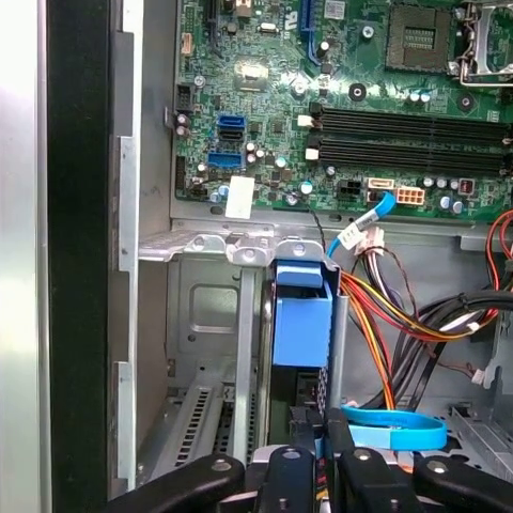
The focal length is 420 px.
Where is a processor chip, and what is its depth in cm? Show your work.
Pixel: (418, 47)
Endpoints: (388, 36), (449, 41)
Size in the image = √((449 − 388)² + (41 − 36)²) = 61 px
Real size ≈ 4.1 cm
Depth = focal length × real size ÷ size in the image = 420 × 4.1 ÷ 61 = 28.2 cm
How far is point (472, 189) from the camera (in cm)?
28.8
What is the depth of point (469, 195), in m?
0.293
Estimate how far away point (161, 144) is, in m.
0.260
